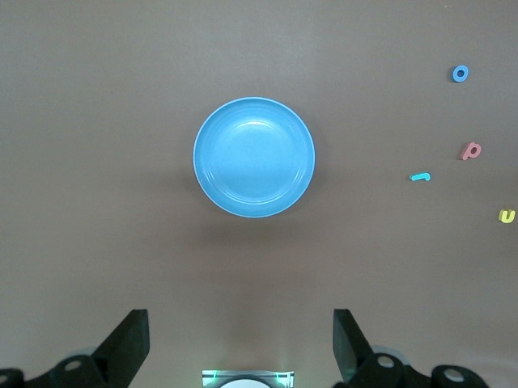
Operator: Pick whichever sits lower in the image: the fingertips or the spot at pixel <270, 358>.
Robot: the spot at pixel <270, 358>
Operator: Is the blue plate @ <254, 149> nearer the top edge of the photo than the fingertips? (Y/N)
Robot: Y
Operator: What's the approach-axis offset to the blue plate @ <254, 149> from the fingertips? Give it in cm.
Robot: 37.2 centimeters
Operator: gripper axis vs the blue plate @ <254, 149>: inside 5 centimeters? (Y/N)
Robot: N
